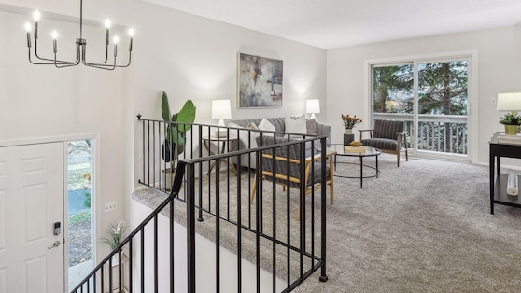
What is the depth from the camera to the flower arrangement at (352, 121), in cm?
508.6
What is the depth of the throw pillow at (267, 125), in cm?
477.0
